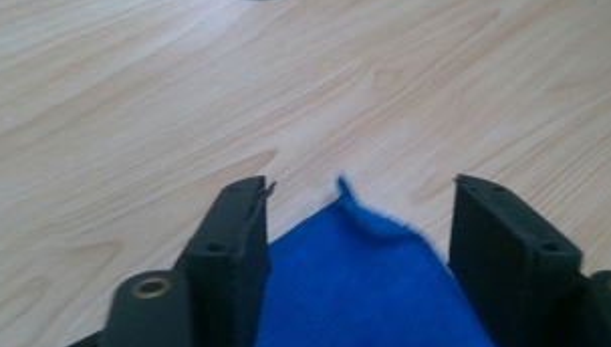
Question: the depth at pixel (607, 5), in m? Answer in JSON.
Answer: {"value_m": 0.292}

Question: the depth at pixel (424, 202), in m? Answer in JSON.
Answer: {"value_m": 0.191}

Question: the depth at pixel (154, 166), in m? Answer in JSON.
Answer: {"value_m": 0.178}

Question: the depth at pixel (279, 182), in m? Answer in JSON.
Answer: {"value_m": 0.184}

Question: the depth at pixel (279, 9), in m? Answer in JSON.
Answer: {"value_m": 0.236}

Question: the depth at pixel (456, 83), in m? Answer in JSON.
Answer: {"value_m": 0.230}

